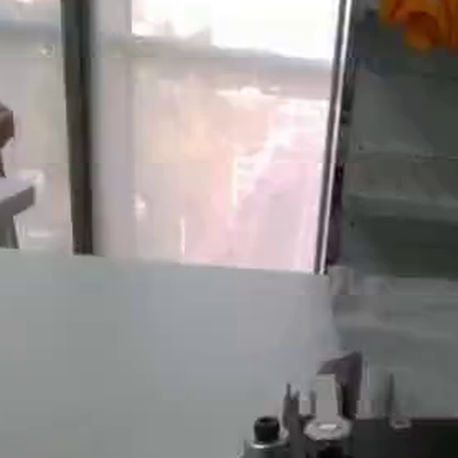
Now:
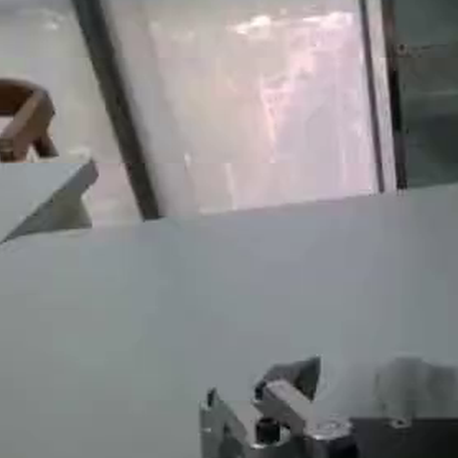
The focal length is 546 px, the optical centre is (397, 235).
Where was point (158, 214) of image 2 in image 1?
[94, 251]
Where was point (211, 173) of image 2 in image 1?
[156, 224]
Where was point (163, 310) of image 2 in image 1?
[50, 335]
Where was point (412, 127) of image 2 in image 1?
[358, 222]
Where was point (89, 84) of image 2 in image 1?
[58, 116]
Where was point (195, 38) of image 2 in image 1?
[173, 97]
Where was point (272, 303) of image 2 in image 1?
[152, 347]
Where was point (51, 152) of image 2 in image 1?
out of view
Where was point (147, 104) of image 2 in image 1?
[110, 146]
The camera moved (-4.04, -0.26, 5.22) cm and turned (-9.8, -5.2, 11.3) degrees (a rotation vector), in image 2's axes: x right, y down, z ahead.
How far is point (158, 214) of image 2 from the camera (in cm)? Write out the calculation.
Same point in image 1: (94, 251)
Lens distortion: small
With the camera's turn undone = (94, 251) rotated by (9.8, 5.2, -11.3) degrees = (155, 211)
Shift in x = 155 − 158 = -3 px, too small to triangulate
Depth ≈ 164.4 cm
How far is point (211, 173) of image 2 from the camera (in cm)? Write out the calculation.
Same point in image 1: (156, 224)
Lens distortion: small
With the camera's turn undone = (156, 224) rotated by (9.8, 5.2, -11.3) degrees = (204, 174)
Shift in x = 204 − 211 = -7 px, too small to triangulate
Depth ≈ 160.5 cm
